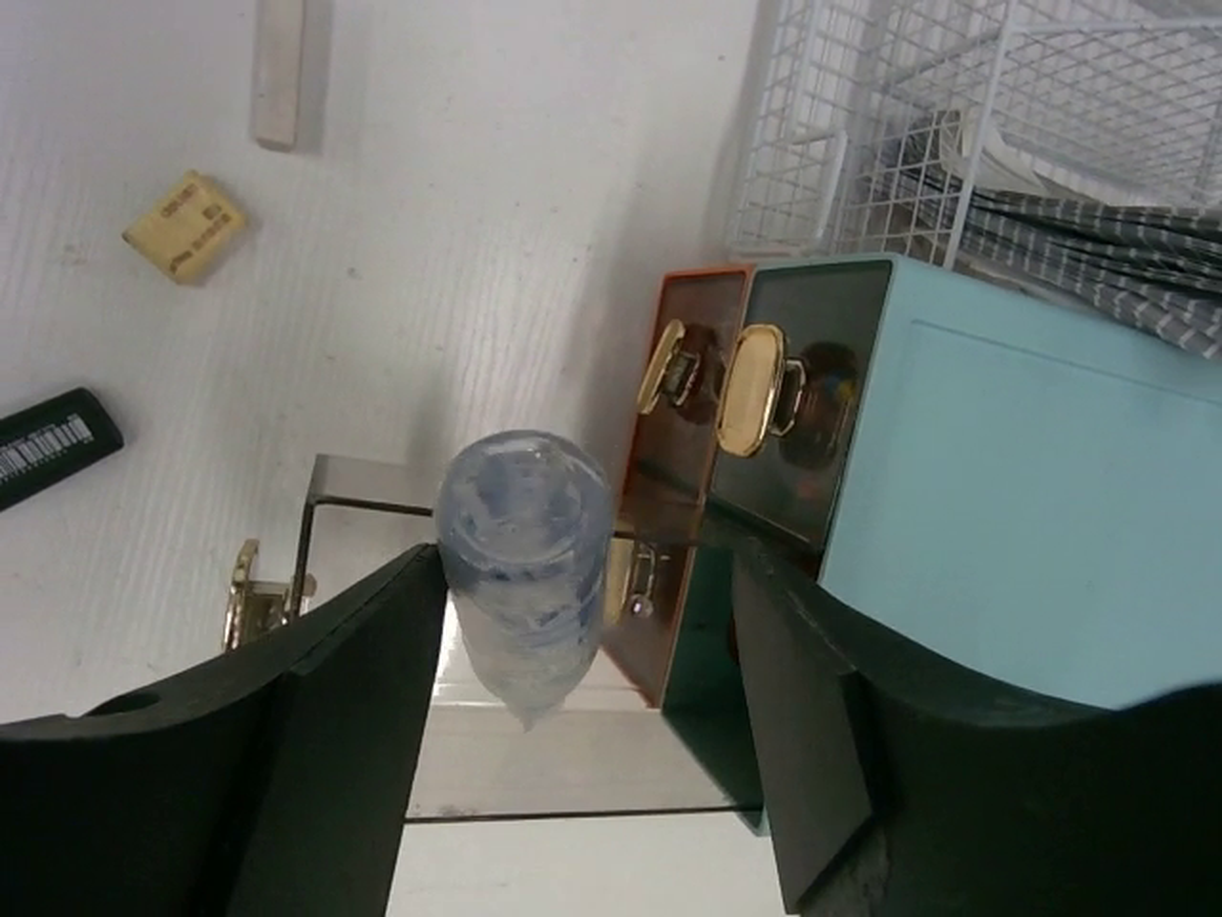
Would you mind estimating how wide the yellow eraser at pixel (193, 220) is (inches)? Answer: Roughly 1.3 inches.
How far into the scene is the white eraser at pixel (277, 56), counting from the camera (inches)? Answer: Roughly 9.6 inches.
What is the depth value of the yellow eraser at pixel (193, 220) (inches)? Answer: Roughly 9.8 inches.
